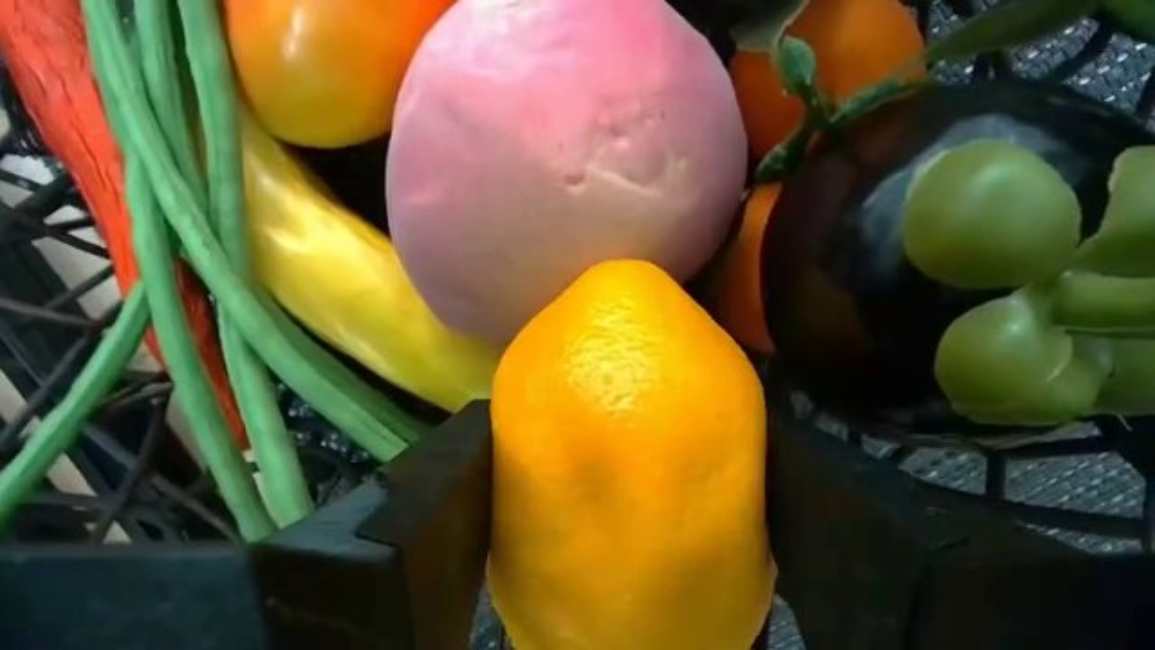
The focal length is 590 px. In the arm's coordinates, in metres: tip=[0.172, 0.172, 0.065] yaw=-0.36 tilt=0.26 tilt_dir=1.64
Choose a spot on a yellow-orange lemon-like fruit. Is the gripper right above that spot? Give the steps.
Yellow-orange lemon-like fruit: at (628, 452)
Going straight down, the gripper lands at: (635, 431)
Error right in the image ≈ 0.000 m
Error up in the image ≈ 0.004 m
Image right, in the arm's axes = (cos(yaw), sin(yaw)) = (cos(-0.36), sin(-0.36)) = (0.936, -0.352)
Image up, in the arm's axes = (-sin(yaw), cos(yaw)) = (0.352, 0.936)
Move = error right × image right + error up × image up = 0.000 × (0.936, -0.352) + 0.004 × (0.352, 0.936) = (0.001, 0.004) m
Goal = tip + move = (0.172, 0.172) + (0.001, 0.004) = (0.173, 0.176) m
Length of the move = √(0.001² + 0.004²) = 0.004 m
Lined up (within 0.02 m)? 0.004 < 0.02, so yes
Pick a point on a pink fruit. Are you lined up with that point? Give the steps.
Pink fruit: at (560, 154)
Going straight down, the gripper lands at: (635, 431)
Error right in the image ≈ -0.014 m
Error up in the image ≈ 0.051 m
Image right, in the arm's axes = (cos(yaw), sin(yaw)) = (cos(-0.36), sin(-0.36)) = (0.936, -0.352)
Image up, in the arm's axes = (-sin(yaw), cos(yaw)) = (0.352, 0.936)
Move = error right × image right + error up × image up = -0.014 × (0.936, -0.352) + 0.051 × (0.352, 0.936) = (0.005, 0.053) m
Goal = tip + move = (0.172, 0.172) + (0.005, 0.053) = (0.177, 0.225) m
Length of the move = √(0.005² + 0.053²) = 0.053 m
Lined up (within 0.02 m)? 0.053 ≥ 0.02, so no
